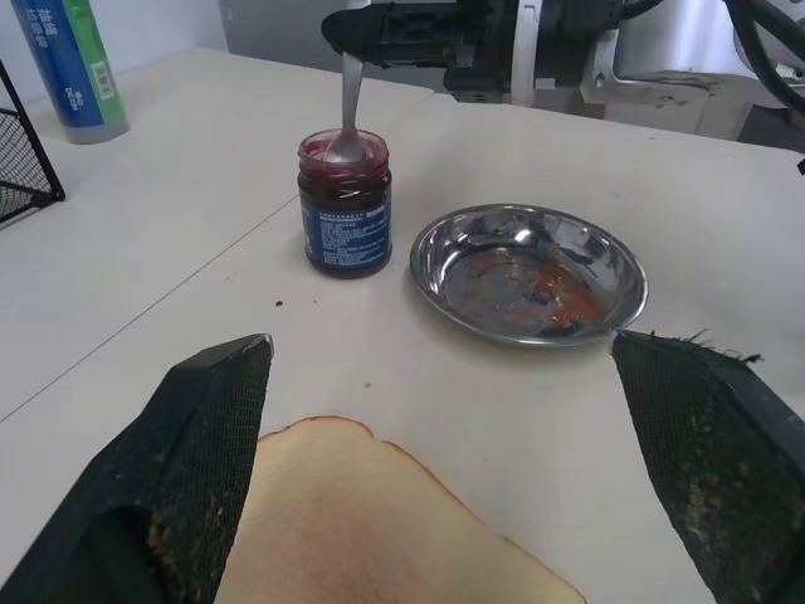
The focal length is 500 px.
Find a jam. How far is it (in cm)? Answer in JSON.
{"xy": [345, 198], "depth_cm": 28.2}
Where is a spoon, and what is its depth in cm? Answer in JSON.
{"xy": [345, 150], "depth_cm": 28.1}
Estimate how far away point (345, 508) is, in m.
0.193
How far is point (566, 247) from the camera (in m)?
0.327
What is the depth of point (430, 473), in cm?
20.7
